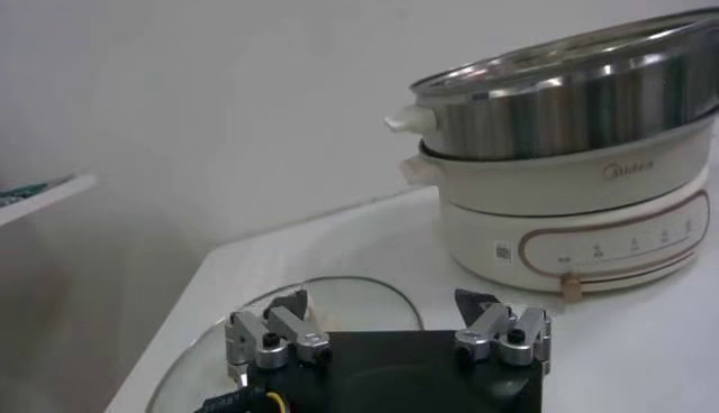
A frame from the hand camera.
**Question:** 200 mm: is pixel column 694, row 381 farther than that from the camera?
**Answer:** Yes.

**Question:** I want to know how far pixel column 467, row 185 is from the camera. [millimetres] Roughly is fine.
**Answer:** About 374 mm.

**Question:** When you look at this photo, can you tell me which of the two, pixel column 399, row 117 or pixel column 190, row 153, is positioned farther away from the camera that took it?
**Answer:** Pixel column 190, row 153.

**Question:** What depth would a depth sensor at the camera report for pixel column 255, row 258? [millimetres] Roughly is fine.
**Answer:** About 640 mm.

